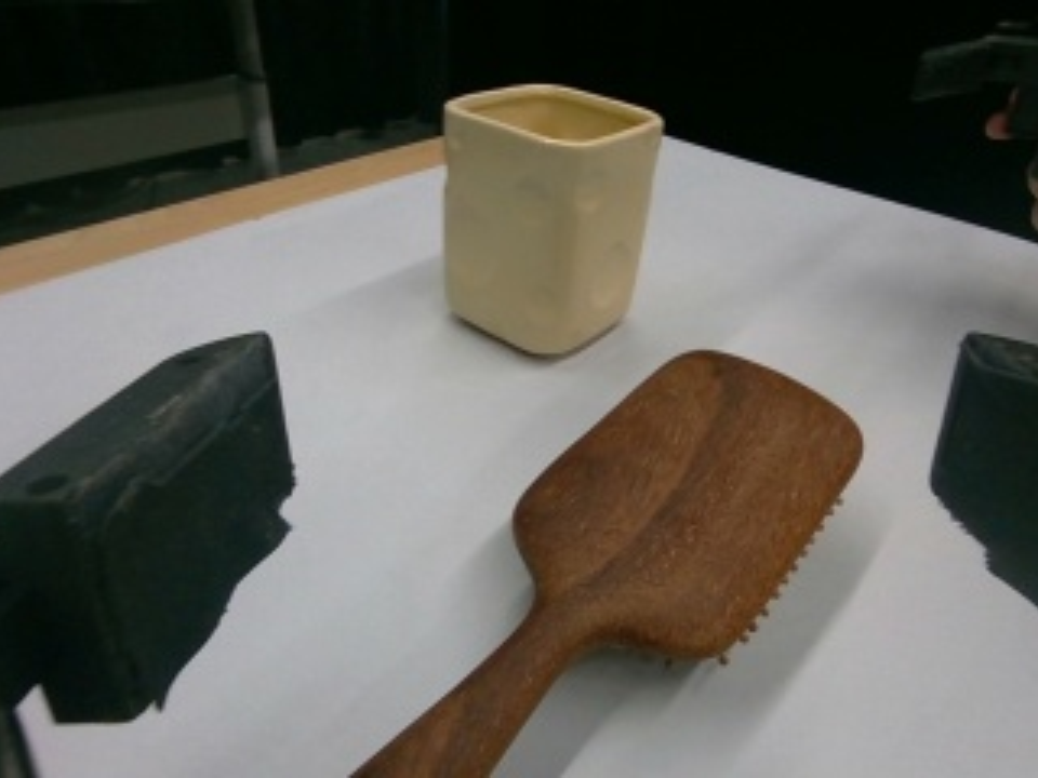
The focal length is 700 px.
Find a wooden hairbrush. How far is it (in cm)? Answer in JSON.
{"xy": [666, 520], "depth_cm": 21.3}
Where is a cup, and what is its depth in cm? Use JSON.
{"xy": [553, 150], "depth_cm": 28.6}
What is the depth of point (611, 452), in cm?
23.6
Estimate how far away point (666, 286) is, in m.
0.429
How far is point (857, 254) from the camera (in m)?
0.494
